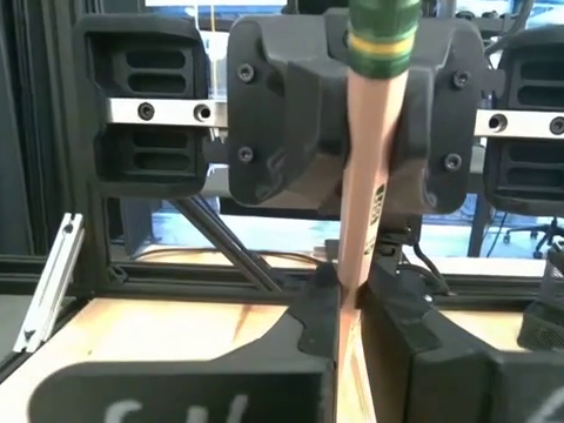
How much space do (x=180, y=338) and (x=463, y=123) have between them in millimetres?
377

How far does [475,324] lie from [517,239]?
10.248ft

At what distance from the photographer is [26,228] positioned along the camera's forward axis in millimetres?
2196

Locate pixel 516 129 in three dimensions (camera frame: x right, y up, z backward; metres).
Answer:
(0.080, 0.028, -0.123)

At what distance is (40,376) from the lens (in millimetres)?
353

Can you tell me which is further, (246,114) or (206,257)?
(206,257)

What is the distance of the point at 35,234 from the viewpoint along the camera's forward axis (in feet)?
7.405

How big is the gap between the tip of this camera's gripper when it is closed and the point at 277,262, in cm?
48.4

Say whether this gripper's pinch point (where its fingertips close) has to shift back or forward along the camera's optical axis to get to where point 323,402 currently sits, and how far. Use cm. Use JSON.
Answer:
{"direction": "back", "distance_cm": 7.2}

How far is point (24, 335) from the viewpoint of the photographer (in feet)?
1.300

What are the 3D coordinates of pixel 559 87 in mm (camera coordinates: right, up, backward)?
(97, 43, -125)

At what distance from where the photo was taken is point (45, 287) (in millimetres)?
421

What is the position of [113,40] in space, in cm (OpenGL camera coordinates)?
(-5.7, 5.8, -13.4)

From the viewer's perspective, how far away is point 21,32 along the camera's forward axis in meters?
2.120

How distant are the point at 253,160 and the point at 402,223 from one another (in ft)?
1.147

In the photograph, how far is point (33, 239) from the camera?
7.375ft

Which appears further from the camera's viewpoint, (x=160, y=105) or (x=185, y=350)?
(x=185, y=350)

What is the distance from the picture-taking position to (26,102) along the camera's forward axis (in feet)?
7.117

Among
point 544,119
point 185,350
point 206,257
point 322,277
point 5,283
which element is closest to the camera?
point 322,277

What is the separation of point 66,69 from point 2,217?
2051mm

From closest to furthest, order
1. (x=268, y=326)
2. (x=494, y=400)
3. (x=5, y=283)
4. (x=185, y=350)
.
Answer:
(x=494, y=400) → (x=185, y=350) → (x=268, y=326) → (x=5, y=283)

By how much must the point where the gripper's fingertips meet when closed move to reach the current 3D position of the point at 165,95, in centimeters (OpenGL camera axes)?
(-6.0, 5.8, -2.7)

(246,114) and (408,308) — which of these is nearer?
(408,308)

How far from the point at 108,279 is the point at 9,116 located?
2.074 m

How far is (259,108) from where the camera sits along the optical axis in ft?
0.411

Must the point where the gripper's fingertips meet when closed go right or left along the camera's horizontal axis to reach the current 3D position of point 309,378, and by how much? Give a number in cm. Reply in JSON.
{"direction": "left", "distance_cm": 1.7}

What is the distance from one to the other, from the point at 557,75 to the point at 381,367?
12.1cm
